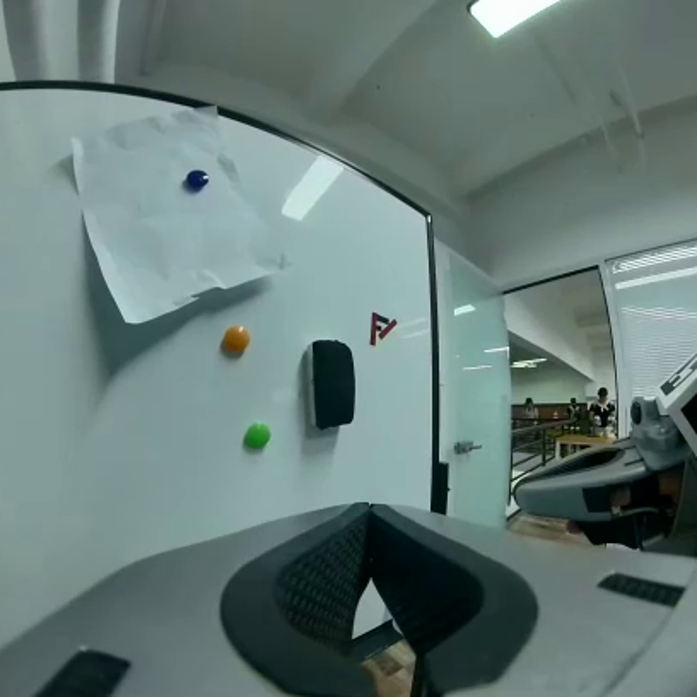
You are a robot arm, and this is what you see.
The black eraser @ (330, 368) has a width of 6 cm.
End to end, the black eraser @ (330, 368) spans about 12 cm.
